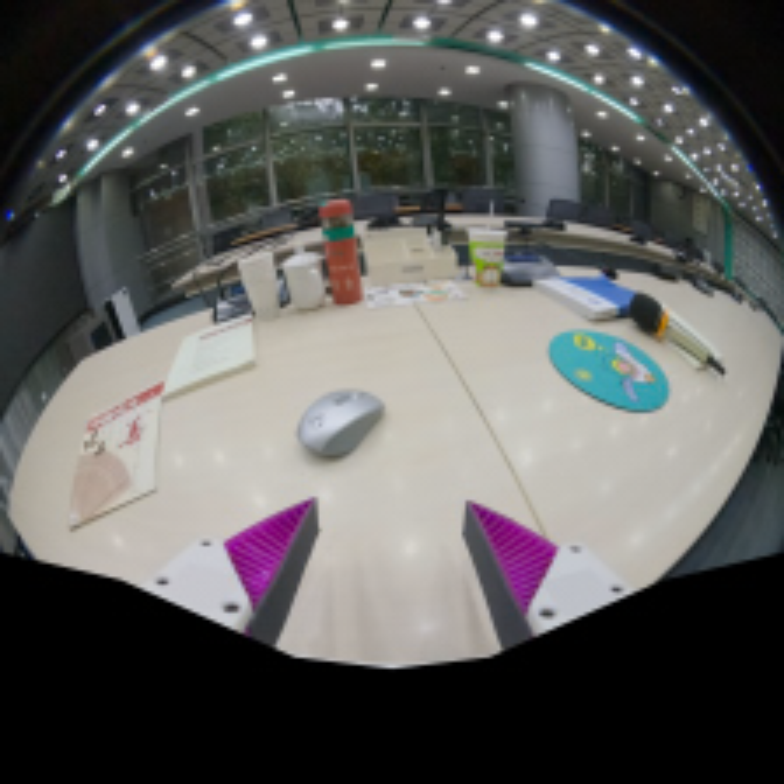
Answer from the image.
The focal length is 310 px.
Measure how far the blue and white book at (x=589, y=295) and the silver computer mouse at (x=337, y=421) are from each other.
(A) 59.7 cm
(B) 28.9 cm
A
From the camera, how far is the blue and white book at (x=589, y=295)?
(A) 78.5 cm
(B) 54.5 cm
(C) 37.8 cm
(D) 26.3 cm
B
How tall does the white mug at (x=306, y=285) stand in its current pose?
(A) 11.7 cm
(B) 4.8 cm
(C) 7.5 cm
A
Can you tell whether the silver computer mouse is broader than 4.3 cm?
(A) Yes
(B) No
A
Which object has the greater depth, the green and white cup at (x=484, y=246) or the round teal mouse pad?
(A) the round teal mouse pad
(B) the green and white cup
B
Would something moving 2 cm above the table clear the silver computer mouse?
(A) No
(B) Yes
A
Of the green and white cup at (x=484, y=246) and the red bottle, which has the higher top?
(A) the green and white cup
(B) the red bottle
B
